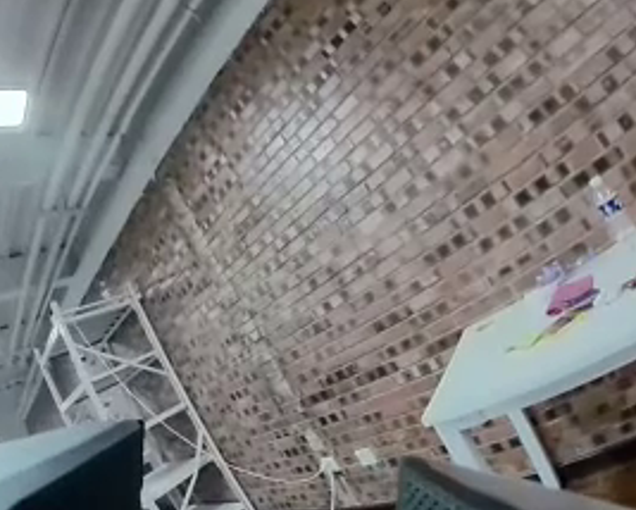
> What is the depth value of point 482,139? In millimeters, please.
1156 millimeters
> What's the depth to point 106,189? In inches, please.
94.4 inches
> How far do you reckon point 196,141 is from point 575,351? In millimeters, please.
1851 millimeters
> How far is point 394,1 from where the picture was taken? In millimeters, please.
1190 millimeters
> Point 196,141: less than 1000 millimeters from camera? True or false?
False
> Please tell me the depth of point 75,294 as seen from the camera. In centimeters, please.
307.9 centimeters
